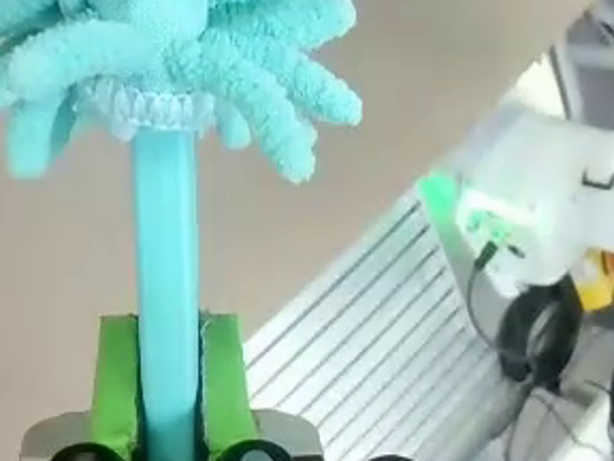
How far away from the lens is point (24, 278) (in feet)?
1.277

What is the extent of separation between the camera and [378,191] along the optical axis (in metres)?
0.532

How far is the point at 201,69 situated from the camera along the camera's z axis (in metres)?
0.103

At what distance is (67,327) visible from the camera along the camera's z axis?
1.350ft

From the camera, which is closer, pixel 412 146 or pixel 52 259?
pixel 52 259

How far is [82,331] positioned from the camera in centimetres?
41.7

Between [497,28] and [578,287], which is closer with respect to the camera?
[497,28]

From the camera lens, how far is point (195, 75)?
10.3 cm

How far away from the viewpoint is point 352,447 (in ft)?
2.630

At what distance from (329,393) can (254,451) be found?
2.165 ft

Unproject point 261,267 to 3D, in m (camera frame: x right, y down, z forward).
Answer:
(-0.028, 0.023, 0.484)

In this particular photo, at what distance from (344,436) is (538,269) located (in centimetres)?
26.9

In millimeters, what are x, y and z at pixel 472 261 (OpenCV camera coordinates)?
(178, 34, 820)

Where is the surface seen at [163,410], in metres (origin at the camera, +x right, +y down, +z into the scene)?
(-0.022, 0.029, 0.121)

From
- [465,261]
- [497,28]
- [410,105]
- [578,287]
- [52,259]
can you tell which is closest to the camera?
[52,259]

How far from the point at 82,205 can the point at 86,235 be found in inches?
0.67

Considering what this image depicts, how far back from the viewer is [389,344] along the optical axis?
0.793 meters

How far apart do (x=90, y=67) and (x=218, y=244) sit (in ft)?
1.202

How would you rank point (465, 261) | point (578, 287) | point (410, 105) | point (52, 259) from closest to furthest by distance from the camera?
1. point (52, 259)
2. point (410, 105)
3. point (465, 261)
4. point (578, 287)

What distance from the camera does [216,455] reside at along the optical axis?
0.371 feet

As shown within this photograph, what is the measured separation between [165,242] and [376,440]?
0.750 metres
